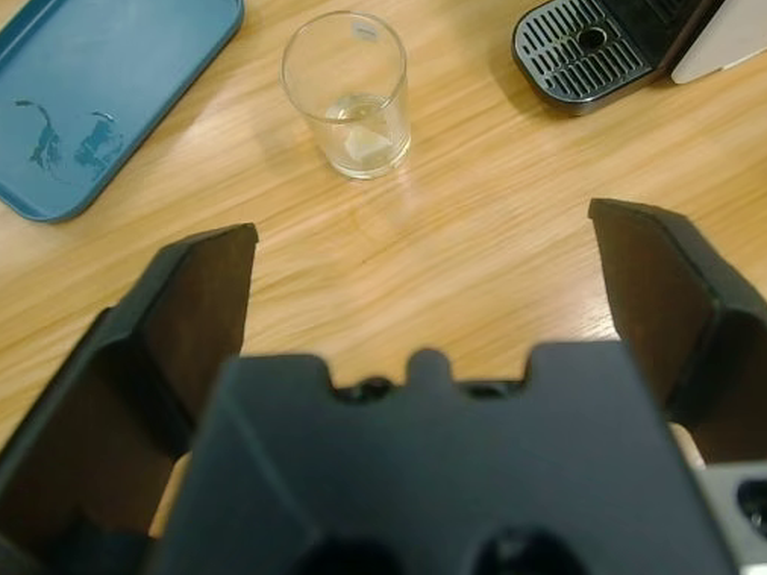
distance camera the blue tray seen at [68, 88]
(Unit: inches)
about 14.0 in
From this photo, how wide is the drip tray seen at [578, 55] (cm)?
about 7.4 cm
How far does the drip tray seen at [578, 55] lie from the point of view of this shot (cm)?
about 31.4 cm
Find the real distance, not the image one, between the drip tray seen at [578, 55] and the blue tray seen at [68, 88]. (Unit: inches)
about 15.5 in
